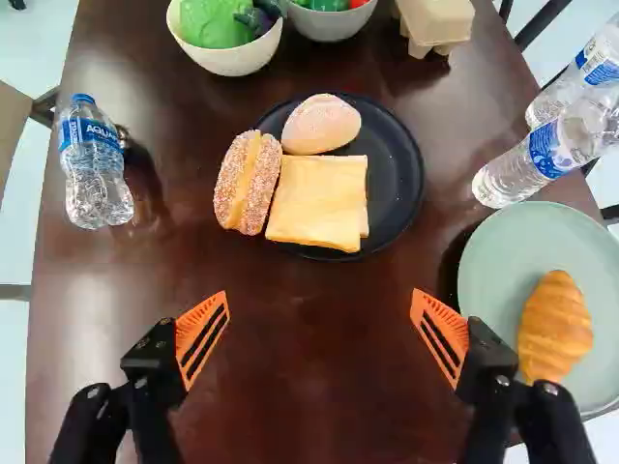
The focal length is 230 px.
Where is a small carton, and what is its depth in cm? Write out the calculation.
Location: (435, 22)
Endpoints: (399, 29), (471, 29)
Size in pixels = 471 - 399 = 72 px
Physical size ≈ 11.1 cm
Distance from the camera = focal length · physical size / size in pixels = 230 · 11.1 / 72 = 35.5 cm
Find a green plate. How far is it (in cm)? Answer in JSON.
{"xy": [493, 276], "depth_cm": 28.9}
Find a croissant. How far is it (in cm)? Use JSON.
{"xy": [553, 327], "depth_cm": 24.5}
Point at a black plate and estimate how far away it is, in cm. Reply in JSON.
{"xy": [395, 192], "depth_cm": 31.8}
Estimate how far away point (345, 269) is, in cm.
29.6
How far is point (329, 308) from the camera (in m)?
0.284
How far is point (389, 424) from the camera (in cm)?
25.3
